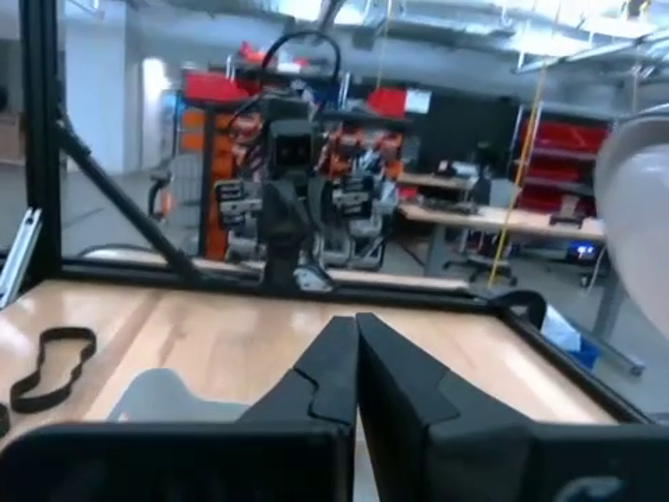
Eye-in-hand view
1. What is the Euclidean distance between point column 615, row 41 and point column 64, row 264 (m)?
5.26 m.
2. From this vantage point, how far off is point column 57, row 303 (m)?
0.58 m.
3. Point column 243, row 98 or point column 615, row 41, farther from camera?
Point column 615, row 41.
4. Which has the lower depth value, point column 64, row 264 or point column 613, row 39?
Point column 64, row 264.
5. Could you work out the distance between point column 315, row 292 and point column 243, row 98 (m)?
1.92 m.
